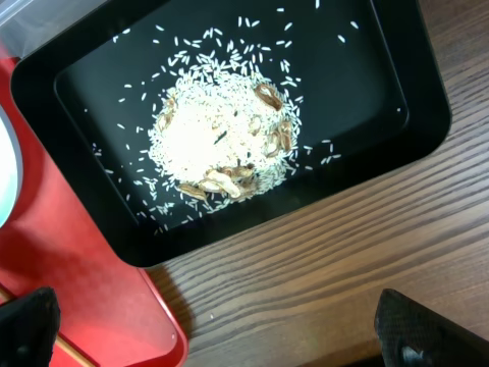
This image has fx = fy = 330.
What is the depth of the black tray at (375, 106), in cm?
22.7
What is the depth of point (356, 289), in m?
0.31
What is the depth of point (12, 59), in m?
0.27
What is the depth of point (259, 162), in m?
0.27
